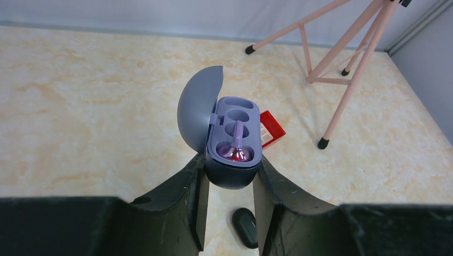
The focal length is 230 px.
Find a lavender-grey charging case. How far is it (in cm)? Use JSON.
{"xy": [208, 117], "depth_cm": 11.3}
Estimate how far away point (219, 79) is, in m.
0.12
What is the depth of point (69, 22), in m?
0.50
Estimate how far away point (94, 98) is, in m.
0.43
